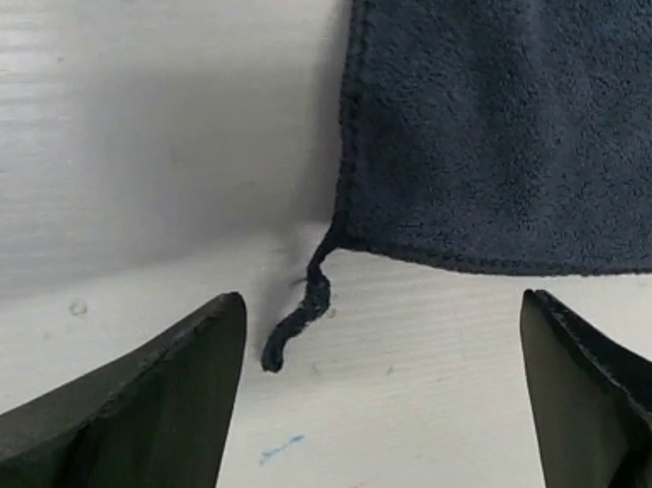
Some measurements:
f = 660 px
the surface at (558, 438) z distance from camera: 115 millimetres
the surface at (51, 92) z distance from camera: 145 millimetres
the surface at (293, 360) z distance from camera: 198 millimetres
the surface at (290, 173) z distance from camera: 165 millimetres
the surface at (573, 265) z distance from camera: 199 millimetres
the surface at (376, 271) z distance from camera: 187 millimetres
